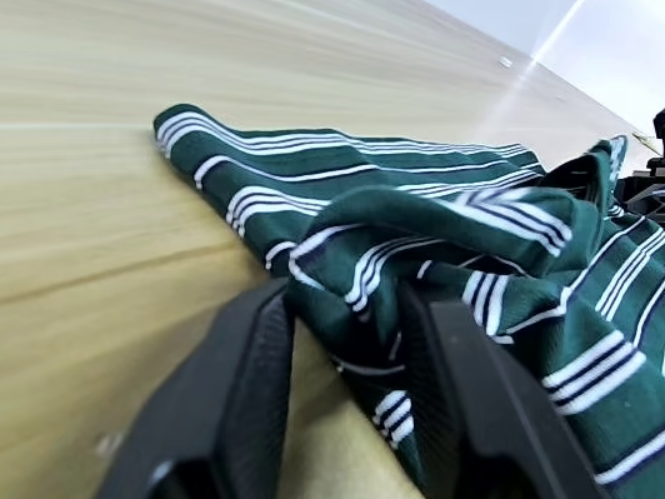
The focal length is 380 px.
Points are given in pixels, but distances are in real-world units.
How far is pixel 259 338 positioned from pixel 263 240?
0.05m

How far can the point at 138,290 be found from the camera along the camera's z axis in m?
0.10

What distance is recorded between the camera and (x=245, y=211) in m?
0.12

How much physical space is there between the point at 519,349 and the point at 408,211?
0.05 meters

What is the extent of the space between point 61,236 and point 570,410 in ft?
0.46

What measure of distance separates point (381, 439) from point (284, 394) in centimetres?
3.4

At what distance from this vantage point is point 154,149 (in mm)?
142

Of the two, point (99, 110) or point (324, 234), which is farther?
point (99, 110)

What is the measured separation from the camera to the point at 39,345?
0.08 meters

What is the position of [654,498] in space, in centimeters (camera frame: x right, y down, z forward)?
(8.2, 6.4, 9.6)

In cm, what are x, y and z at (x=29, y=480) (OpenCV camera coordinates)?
(-5.6, 4.2, 6.4)

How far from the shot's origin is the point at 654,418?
99 millimetres

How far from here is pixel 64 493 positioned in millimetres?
66

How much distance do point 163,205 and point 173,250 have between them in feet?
0.07

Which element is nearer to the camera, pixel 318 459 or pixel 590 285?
pixel 318 459

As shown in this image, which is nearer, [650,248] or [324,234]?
[324,234]

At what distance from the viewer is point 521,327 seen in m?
0.10

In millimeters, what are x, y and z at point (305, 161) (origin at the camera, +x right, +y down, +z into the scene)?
(-11, -36, 157)

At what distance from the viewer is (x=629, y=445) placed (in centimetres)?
9.7

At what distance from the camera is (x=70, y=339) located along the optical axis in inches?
3.29

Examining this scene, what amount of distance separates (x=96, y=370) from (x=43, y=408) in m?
0.01

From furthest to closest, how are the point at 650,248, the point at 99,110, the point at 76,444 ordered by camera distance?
the point at 650,248
the point at 99,110
the point at 76,444

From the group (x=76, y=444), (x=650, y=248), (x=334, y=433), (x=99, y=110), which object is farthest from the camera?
(x=650, y=248)
